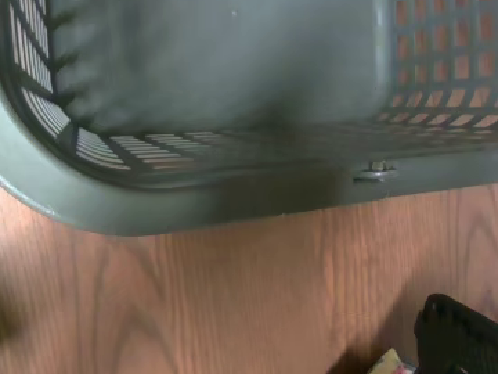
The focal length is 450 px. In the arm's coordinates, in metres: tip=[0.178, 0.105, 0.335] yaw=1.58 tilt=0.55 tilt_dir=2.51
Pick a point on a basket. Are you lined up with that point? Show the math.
Basket: at (213, 67)
Where the gripper would land: (118, 244)
Offset right in the picture ≈ 0.134 m
Offset up in the picture ≈ 0.118 m
Picture right, in the arm's axes = (cos(yaw), sin(yaw)) = (cos(1.58), sin(1.58)) = (-0.009, 1.000)
Picture up, in the arm's axes = (-sin(yaw), cos(yaw)) = (-1.000, -0.009)
Move = offset right × picture right + offset up × picture up = 0.134 × (-0.009, 1.000) + 0.118 × (-1.000, -0.009) = (-0.119, 0.133) m
New position = tip + move = (0.178, 0.105) + (-0.119, 0.133) = (0.059, 0.238) m
Distance to move = √((-0.119)² + 0.133²) = 0.178 m
Lined up (within 0.02 m)? 0.178 ≥ 0.02, so no
